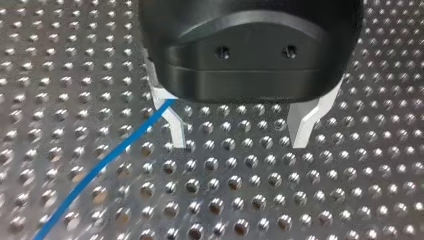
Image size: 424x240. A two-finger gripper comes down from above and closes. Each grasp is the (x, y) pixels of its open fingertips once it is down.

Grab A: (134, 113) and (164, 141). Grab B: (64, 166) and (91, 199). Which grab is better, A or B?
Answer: A

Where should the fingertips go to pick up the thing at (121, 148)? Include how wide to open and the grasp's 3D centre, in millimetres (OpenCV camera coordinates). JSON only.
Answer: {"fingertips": [[70, 193], [167, 114]], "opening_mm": 79, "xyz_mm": [-60, 14, 198]}

